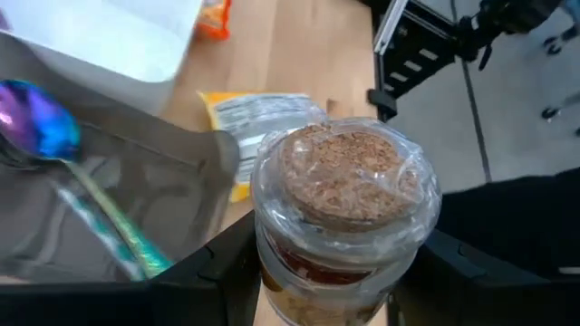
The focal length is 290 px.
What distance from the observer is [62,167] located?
24.4cm

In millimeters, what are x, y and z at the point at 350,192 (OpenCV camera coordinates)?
(12, 6, 62)

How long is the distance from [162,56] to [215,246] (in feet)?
1.043

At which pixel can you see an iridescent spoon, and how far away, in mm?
(41, 131), 224 mm

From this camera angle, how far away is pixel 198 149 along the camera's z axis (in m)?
0.272

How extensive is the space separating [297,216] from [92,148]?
275 mm

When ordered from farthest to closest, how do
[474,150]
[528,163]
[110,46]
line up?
1. [528,163]
2. [474,150]
3. [110,46]

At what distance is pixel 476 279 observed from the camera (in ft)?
0.188

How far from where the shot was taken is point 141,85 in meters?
0.235

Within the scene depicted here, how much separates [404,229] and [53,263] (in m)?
0.272

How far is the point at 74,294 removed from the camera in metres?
0.035

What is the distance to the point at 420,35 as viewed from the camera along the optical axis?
60.6 cm

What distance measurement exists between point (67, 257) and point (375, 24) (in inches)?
22.54

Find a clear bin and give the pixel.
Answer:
[136, 36]

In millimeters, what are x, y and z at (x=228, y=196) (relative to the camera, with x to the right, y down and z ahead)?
(-63, 30, 294)

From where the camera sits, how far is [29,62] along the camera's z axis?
213 mm

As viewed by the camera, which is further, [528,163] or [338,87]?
[528,163]

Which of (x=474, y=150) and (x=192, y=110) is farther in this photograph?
(x=474, y=150)

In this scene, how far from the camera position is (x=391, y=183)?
0.064 m
